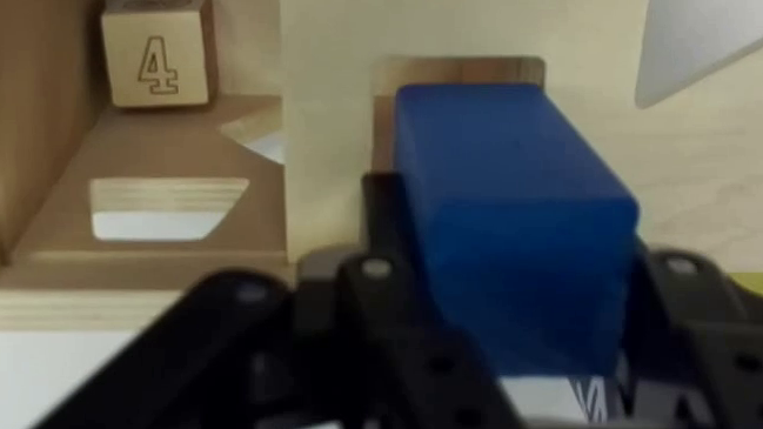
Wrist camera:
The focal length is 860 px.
Query: Can I get the width of the blue block at [516, 203]? Use a full sentence.
Result: For the blue block at [516, 203], the width is 3.2cm.
